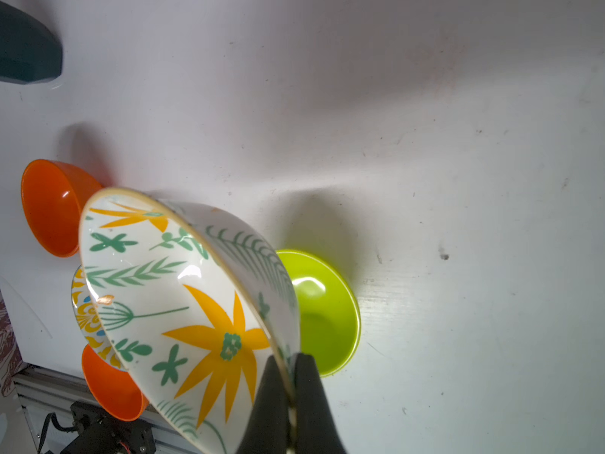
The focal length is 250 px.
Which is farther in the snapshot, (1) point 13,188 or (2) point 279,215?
(1) point 13,188

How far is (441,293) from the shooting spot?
9.17 inches

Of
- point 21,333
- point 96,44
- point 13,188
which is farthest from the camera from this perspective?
point 21,333

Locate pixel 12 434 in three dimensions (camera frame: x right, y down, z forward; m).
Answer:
(-0.633, 0.422, 0.524)

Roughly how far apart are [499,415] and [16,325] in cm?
78.4

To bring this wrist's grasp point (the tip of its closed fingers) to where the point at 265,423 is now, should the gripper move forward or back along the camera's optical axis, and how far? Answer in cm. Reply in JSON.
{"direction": "back", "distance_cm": 3.2}

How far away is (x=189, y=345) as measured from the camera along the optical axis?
5.38 inches

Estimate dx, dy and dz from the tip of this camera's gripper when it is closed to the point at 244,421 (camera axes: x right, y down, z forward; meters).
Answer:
(-0.022, 0.033, 0.021)

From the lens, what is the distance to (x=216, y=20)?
23.8 cm

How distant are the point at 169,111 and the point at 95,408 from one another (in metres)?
0.501

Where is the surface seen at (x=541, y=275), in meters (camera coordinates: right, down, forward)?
(0.185, 0.036, 0.209)

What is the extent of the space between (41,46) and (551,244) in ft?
1.767

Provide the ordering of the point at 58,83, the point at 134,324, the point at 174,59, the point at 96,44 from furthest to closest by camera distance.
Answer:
1. the point at 58,83
2. the point at 96,44
3. the point at 174,59
4. the point at 134,324

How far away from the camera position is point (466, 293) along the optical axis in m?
0.227

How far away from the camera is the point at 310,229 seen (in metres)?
0.255

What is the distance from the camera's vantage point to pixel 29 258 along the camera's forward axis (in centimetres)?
41.3

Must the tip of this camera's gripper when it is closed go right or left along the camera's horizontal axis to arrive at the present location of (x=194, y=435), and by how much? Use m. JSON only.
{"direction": "left", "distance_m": 0.046}

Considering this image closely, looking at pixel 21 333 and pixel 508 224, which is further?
pixel 21 333

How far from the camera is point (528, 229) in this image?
205mm

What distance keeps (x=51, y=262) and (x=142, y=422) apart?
286mm

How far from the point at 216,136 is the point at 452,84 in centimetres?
21.5

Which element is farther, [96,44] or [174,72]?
[96,44]

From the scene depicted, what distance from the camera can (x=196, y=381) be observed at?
0.130m

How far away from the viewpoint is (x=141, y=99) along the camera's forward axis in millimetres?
280

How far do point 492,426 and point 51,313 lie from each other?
64.7 cm

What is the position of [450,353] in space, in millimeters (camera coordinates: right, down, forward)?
(135, 108, 242)

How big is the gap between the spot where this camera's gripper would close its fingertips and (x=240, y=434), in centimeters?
4.8
